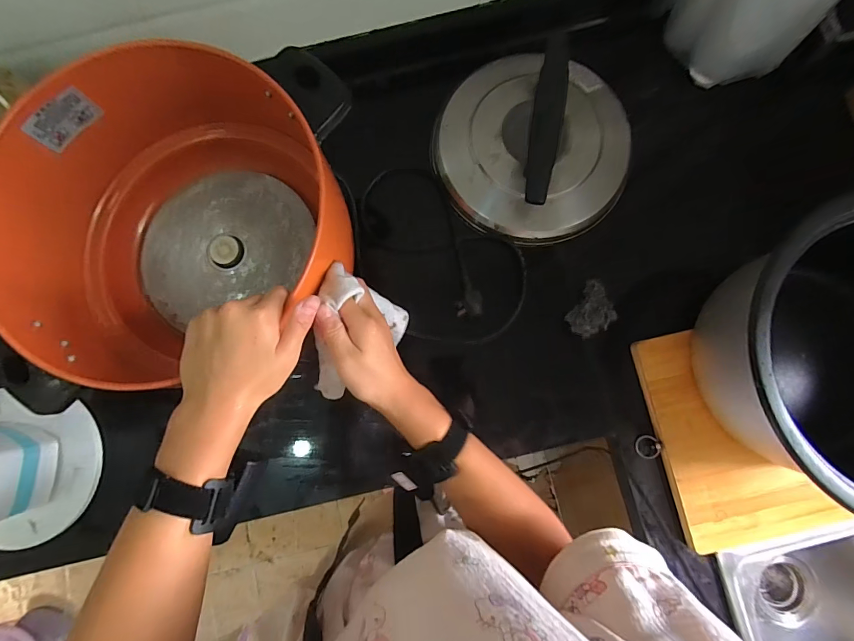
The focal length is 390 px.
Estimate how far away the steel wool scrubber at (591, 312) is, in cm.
54.1
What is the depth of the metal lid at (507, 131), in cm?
53.4
